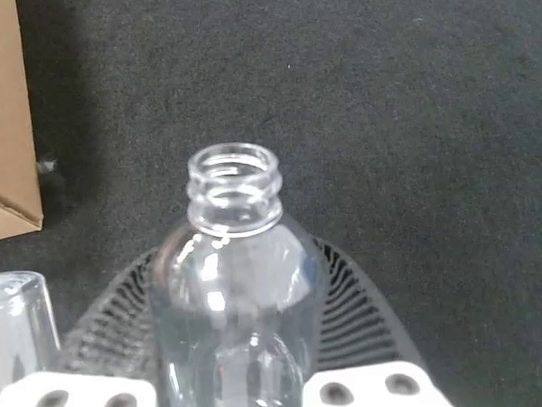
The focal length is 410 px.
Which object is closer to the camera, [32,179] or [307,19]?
[32,179]

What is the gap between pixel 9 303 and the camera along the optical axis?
181mm

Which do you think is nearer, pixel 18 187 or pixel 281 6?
pixel 18 187

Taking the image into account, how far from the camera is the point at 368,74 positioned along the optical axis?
9.27 inches

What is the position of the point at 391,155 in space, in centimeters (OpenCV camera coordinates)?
(6.4, -2.5, 22.0)

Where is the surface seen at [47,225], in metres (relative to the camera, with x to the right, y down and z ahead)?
(-0.107, 0.010, 0.197)

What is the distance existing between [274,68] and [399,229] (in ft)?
0.367

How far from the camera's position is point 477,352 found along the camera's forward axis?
0.192 meters

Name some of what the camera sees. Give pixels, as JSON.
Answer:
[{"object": "bottle", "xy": [231, 291]}]

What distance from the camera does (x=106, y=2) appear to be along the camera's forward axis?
0.242 meters

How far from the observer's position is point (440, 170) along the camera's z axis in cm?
21.9

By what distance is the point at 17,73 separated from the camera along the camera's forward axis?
0.207 m

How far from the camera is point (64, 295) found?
18.8cm

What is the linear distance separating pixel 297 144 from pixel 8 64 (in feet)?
0.478

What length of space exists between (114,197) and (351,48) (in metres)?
0.155

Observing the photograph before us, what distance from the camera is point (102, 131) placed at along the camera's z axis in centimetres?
21.5

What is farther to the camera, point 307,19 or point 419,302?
point 307,19

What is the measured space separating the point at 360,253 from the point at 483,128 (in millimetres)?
100
